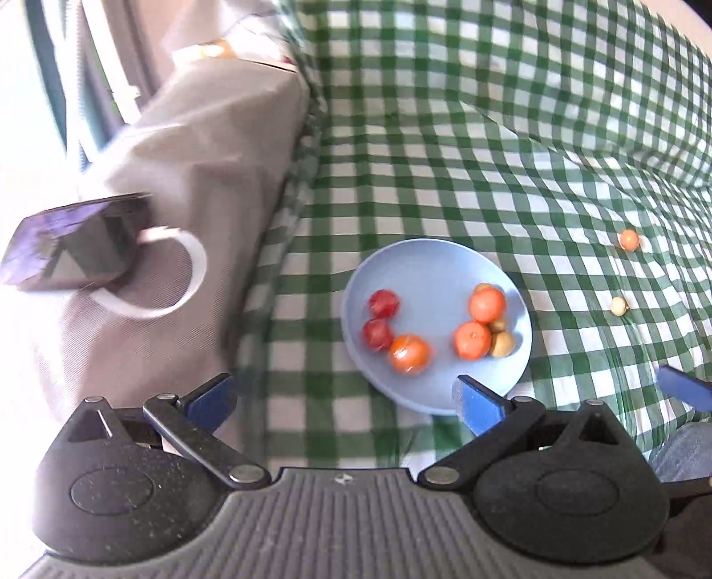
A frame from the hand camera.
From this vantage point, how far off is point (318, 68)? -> Roughly 47.4 centimetres from the viewpoint.
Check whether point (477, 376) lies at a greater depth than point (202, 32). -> No.
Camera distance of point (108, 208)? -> Maybe 18.8 centimetres.
